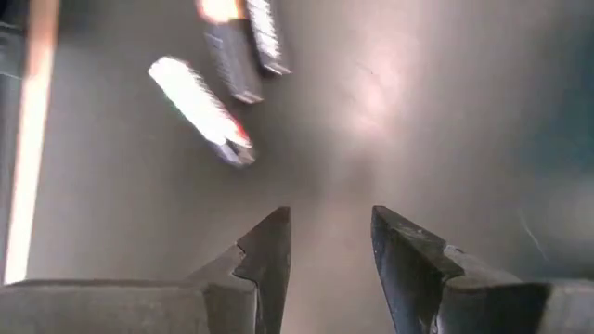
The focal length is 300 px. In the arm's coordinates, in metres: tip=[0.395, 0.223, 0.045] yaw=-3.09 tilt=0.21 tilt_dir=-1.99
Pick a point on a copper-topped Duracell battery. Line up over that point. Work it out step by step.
Copper-topped Duracell battery: pixel (232, 57)
Going straight down, the gripper lands at: (310, 190)
Error right in the picture ≈ -0.037 m
Error up in the picture ≈ 0.062 m
Picture right, in the arm's axes = (cos(yaw), sin(yaw)) = (cos(-3.09), sin(-3.09)) = (-0.999, -0.052)
Picture up, in the arm's axes = (-sin(yaw), cos(yaw)) = (0.052, -0.999)
Move = error right * picture right + error up * picture up = -0.037 * (-0.999, -0.052) + 0.062 * (0.052, -0.999) = (0.040, -0.060) m
Goal = tip + move = (0.395, 0.223) + (0.040, -0.060) = (0.435, 0.163) m
Distance to move = sqrt(0.040^2 + (-0.060)^2) = 0.072 m
Lined up before the move (within 0.02 m)? 0.072 >= 0.02, so no
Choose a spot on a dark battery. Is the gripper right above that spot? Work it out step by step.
Dark battery: pixel (269, 36)
Going straight down, the gripper lands at: (310, 190)
Error right in the picture ≈ -0.020 m
Error up in the picture ≈ 0.072 m
Picture right, in the arm's axes = (cos(yaw), sin(yaw)) = (cos(-3.09), sin(-3.09)) = (-0.999, -0.052)
Picture up, in the arm's axes = (-sin(yaw), cos(yaw)) = (0.052, -0.999)
Move = error right * picture right + error up * picture up = -0.020 * (-0.999, -0.052) + 0.072 * (0.052, -0.999) = (0.024, -0.071) m
Goal = tip + move = (0.395, 0.223) + (0.024, -0.071) = (0.419, 0.152) m
Distance to move = sqrt(0.024^2 + (-0.071)^2) = 0.075 m
Lined up (within 0.02 m)? 0.075 >= 0.02, so no
